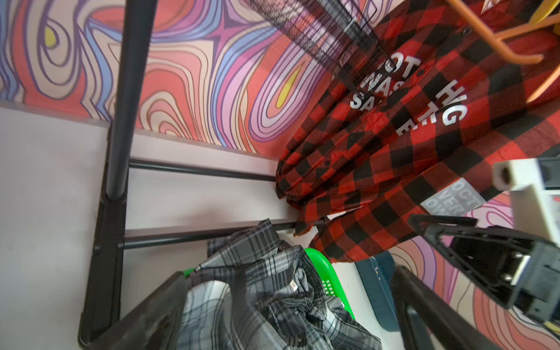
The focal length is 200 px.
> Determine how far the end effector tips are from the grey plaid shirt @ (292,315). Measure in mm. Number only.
28
